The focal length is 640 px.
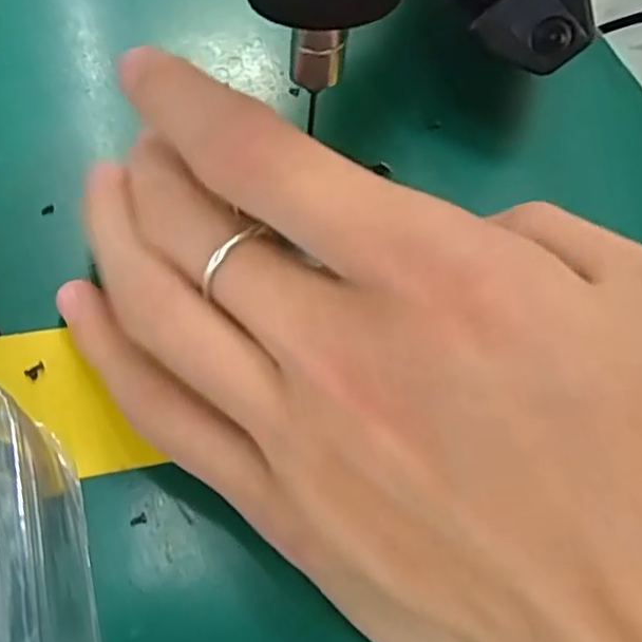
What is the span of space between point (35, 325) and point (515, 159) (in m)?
0.16

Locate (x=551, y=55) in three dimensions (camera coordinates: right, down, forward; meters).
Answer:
(0.067, -0.080, 0.207)

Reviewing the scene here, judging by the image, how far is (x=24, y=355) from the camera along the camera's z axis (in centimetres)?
14.8

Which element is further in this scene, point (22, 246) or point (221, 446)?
point (22, 246)

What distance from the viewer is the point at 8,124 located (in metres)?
0.18

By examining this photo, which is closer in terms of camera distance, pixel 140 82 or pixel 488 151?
pixel 140 82

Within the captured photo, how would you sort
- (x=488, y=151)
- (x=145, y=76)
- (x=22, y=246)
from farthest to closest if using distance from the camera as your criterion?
1. (x=488, y=151)
2. (x=22, y=246)
3. (x=145, y=76)

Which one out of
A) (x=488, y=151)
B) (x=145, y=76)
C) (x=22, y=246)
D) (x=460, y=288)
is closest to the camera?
(x=460, y=288)

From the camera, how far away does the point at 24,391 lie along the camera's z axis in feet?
0.47

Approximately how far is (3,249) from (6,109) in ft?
0.18

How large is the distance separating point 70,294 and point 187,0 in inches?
5.05

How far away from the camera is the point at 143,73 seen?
135mm

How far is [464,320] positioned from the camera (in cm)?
10.6

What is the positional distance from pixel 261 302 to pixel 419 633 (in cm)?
6.5

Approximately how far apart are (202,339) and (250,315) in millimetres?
12

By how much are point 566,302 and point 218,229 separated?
0.06 meters

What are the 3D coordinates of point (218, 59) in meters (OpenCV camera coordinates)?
(-0.035, -0.089, 0.212)

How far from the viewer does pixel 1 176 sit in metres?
0.17

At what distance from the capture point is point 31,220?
16.8 cm

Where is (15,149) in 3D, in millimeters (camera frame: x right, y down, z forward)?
(-92, -52, 179)

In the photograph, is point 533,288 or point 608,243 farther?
point 608,243

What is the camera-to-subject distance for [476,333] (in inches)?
4.17

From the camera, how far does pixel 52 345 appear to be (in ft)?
0.50
